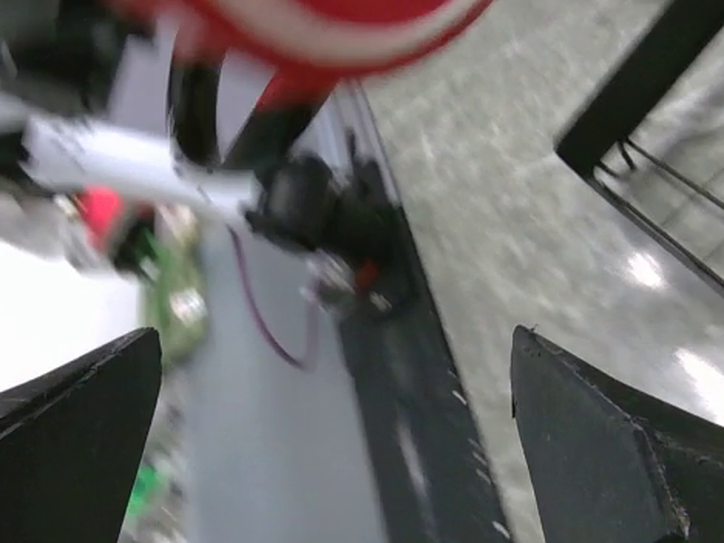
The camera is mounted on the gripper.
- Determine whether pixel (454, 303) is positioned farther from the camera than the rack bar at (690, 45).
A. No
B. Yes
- B
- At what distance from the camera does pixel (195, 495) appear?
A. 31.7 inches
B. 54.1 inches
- A
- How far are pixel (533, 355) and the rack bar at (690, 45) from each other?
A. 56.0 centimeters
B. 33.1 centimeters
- B
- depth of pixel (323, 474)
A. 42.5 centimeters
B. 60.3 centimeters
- B
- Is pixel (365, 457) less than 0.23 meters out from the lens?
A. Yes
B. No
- B
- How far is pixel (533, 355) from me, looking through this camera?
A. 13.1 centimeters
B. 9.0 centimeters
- A
